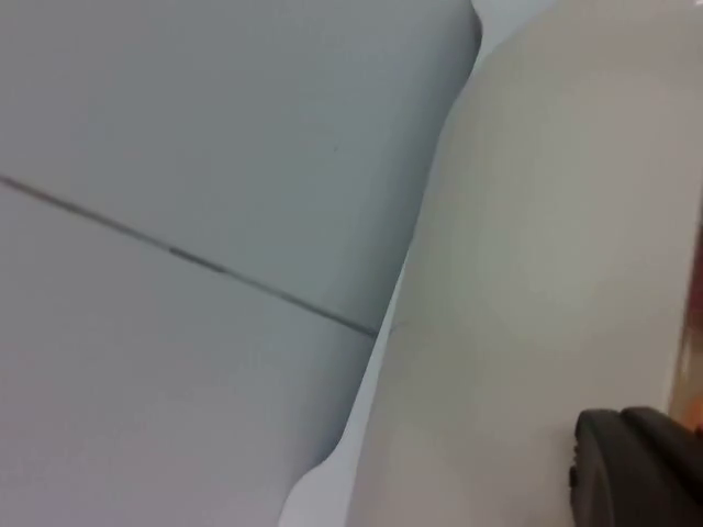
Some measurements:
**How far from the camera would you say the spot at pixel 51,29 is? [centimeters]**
30.2 centimeters

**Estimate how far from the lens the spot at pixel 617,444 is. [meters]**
0.103 meters

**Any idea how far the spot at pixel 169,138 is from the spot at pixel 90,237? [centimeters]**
6.6 centimeters

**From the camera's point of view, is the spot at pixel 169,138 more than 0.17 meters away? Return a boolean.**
true

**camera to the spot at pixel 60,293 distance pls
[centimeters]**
34.5 centimeters

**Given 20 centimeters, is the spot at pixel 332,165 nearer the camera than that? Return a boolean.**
false

